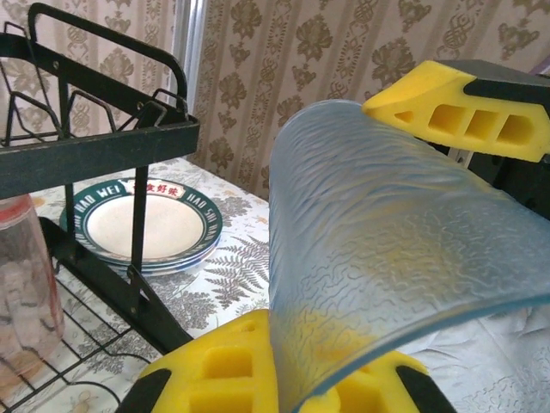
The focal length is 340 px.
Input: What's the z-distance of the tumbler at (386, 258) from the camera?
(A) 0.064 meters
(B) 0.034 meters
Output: (A)
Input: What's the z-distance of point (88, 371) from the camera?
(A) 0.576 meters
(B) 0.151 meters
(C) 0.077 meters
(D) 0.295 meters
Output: (D)
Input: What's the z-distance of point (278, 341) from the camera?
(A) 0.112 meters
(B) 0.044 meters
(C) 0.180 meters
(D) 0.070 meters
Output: (D)
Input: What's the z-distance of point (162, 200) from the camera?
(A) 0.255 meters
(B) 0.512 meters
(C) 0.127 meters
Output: (B)
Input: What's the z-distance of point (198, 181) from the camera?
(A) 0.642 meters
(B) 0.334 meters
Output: (A)
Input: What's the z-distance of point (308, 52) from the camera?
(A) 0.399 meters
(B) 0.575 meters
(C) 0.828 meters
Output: (B)
